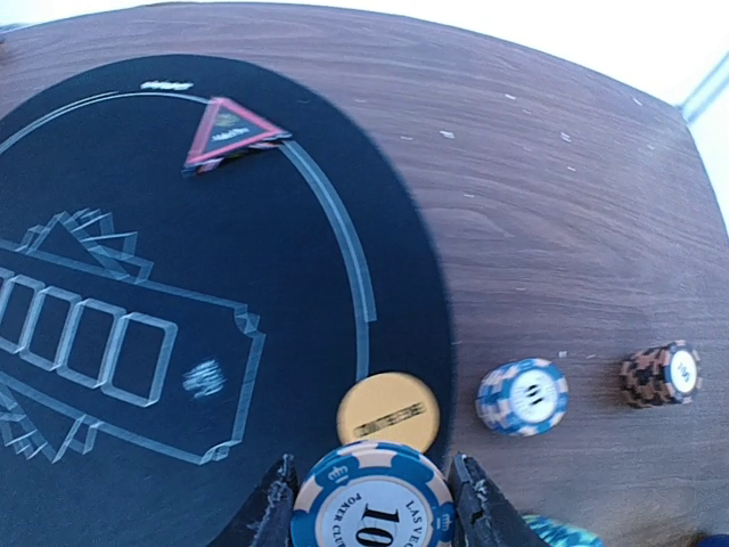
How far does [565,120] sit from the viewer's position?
297 mm

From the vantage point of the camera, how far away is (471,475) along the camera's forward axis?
7.8 centimetres

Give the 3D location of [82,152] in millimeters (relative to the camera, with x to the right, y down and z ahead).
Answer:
(-218, -90, 227)

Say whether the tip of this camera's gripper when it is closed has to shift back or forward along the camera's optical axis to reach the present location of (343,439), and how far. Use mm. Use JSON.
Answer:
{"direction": "forward", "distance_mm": 89}

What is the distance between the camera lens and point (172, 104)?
0.823ft

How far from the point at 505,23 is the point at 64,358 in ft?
1.597

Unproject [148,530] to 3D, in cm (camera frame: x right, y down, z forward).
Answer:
(-11.7, 13.7, 14.9)

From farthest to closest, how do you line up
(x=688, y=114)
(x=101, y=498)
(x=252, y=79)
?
(x=688, y=114) > (x=252, y=79) > (x=101, y=498)

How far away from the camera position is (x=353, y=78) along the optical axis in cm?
28.1

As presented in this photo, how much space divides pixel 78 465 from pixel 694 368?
37.1cm

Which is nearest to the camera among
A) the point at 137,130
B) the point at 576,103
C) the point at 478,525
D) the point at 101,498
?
the point at 478,525

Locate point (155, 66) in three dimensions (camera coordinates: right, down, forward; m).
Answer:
(-0.185, -0.176, 0.266)

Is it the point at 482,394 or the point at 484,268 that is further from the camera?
the point at 484,268

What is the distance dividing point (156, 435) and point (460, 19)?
44.6 centimetres

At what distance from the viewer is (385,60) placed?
0.967ft

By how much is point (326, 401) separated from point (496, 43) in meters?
0.359

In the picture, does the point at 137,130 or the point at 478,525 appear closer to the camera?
the point at 478,525

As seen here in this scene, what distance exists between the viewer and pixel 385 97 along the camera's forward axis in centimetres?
27.6

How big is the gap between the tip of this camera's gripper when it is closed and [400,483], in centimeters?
1.4

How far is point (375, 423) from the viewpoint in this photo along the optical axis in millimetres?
184

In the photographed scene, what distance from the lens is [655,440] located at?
0.199 metres

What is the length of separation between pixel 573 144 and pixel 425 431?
0.260 m

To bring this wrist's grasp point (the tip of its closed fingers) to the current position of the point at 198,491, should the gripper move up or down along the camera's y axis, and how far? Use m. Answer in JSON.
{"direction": "down", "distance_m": 0.058}

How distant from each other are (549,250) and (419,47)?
0.701ft

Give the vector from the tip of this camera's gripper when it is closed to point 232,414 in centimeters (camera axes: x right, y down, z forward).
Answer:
(-7.2, 1.9, 8.8)

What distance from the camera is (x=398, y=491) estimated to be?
80 mm

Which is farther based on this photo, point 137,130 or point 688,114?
point 688,114
